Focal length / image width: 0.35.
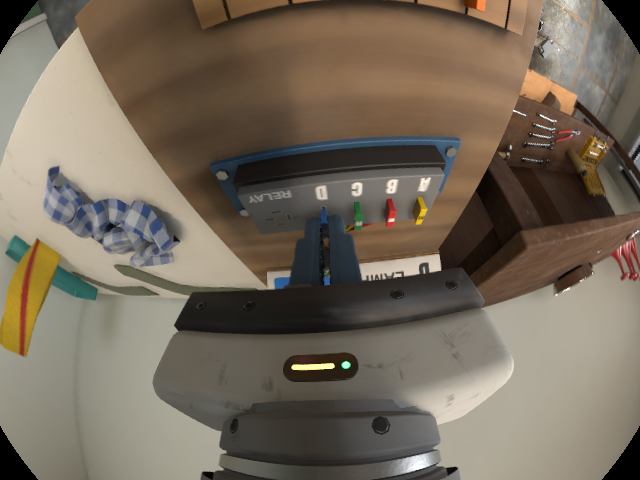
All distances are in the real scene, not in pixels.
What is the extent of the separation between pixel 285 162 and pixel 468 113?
143 millimetres

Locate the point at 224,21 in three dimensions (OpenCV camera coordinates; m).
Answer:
(-0.047, -0.107, 0.064)

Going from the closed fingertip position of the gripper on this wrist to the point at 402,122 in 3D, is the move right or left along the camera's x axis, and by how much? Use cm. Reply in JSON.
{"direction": "right", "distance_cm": 5.4}

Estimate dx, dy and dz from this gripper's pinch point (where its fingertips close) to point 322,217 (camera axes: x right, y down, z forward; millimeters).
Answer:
(-2, -7, -12)

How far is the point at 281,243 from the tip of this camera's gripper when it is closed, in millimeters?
122

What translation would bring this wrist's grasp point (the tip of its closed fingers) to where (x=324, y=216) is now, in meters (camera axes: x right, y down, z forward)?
(-0.001, -0.007, -0.011)

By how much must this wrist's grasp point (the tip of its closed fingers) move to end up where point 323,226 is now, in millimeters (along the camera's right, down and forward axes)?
(-2, 0, -11)

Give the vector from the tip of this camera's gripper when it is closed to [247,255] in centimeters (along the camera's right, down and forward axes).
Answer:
(-10.4, 3.0, 13.3)

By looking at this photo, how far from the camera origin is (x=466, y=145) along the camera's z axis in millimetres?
148

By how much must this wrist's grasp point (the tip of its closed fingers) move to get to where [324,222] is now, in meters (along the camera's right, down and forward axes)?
(-0.001, -0.003, -0.014)

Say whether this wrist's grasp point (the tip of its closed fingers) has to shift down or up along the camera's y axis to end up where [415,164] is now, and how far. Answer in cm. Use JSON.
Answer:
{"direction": "up", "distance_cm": 4.2}

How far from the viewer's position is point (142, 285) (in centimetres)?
47.6

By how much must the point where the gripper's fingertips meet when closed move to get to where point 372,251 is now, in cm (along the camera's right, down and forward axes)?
(6.9, 2.5, 14.1)

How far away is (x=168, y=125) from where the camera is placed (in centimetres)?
12.0

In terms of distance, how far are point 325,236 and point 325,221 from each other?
1.7cm

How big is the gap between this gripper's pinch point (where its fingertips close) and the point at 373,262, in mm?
180

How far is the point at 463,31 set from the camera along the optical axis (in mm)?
70

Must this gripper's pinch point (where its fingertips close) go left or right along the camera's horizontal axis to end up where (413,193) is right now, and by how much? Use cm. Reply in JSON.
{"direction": "right", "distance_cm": 6.3}

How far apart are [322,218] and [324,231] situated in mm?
11

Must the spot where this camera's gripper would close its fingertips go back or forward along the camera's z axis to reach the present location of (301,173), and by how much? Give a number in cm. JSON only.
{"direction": "back", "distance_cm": 2.3}
